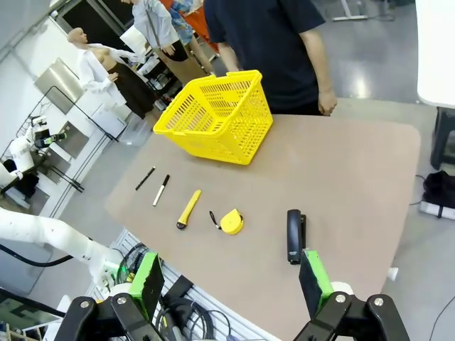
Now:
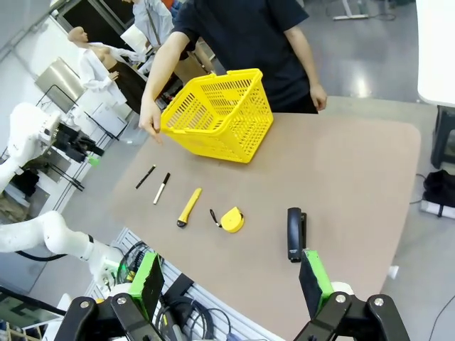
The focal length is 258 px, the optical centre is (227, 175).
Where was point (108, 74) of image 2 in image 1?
[107, 76]
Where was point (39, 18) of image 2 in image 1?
[39, 19]
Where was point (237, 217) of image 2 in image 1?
[236, 219]
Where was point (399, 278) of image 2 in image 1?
[398, 280]
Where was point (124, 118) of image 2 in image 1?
[123, 119]
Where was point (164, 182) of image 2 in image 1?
[164, 183]
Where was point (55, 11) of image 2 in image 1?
[55, 12]
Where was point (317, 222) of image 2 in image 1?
[317, 223]
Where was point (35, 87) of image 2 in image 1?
[35, 88]
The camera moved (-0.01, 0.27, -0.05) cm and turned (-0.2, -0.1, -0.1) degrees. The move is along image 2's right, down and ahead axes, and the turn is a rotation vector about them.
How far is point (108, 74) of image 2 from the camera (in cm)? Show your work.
In image 1: (107, 76)
Lens distortion: too large to triangulate
Estimated depth ≈ 211.0 cm
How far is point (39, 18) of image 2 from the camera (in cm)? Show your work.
In image 1: (39, 19)
Lens distortion: too large to triangulate
Estimated depth ≈ 284.4 cm
